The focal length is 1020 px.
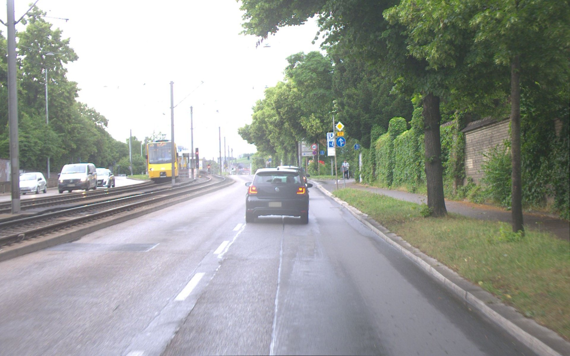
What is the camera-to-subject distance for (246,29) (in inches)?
893

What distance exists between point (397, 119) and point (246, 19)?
2983 cm

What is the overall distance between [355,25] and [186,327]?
45.9 ft

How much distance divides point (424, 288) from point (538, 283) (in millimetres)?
1523

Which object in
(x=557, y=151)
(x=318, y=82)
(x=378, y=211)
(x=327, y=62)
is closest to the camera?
(x=557, y=151)

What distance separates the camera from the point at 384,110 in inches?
2385

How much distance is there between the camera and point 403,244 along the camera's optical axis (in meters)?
18.6

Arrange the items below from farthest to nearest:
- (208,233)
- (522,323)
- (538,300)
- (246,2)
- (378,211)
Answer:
(378,211) > (246,2) > (208,233) > (538,300) > (522,323)

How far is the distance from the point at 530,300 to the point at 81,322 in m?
4.32

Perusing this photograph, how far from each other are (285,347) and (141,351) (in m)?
1.18

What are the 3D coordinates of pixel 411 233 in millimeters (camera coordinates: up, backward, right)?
(-1132, -19575, 2479)

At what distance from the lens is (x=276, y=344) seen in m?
8.51

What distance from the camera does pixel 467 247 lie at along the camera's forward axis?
49.6 ft

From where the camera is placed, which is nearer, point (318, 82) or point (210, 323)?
point (210, 323)

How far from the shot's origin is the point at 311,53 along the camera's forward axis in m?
74.3

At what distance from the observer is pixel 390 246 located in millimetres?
18053

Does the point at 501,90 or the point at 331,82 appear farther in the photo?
the point at 331,82

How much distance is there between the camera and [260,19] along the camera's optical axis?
22.7 meters

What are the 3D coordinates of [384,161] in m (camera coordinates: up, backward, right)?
(0.73, -60.16, 5.99)

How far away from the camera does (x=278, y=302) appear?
11035 mm

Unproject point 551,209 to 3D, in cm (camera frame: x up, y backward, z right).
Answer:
(-82, -2411, 637)

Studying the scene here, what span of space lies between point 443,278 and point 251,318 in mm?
4195

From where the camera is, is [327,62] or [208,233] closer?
[208,233]
